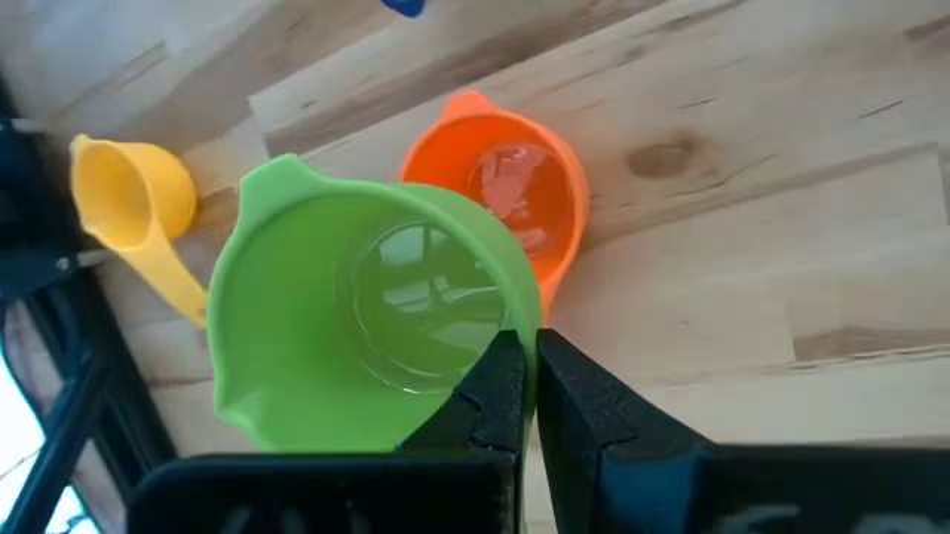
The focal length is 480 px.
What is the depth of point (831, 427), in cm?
23.4
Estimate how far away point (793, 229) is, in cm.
21.7
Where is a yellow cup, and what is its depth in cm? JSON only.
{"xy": [134, 200], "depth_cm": 32.6}
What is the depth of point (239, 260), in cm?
11.2
